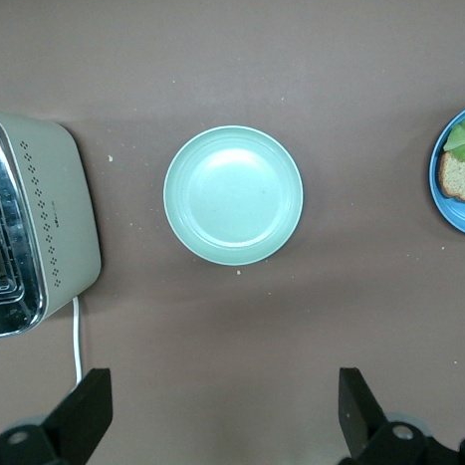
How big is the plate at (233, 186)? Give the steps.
Real span ≈ 19.8 cm
Edges: (184, 244), (282, 146)
Span in pixels = √((282 - 184)² + (244 - 146)²) = 139 px
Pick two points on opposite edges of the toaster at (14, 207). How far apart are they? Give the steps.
Real span ≈ 24.2 cm
Edges: (14, 115), (14, 334)
Span in pixels = 334 - 115 = 219 px
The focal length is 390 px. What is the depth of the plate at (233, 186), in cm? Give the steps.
Distance from the camera = focal length × real span / span in pixels = 390 × 19.8 / 139 = 55.6 cm
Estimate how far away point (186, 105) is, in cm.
54.8
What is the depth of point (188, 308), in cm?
60.1
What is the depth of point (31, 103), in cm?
54.8
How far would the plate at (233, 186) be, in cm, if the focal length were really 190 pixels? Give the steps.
Distance from the camera = focal length × real span / span in pixels = 190 × 19.8 / 139 = 27.1 cm
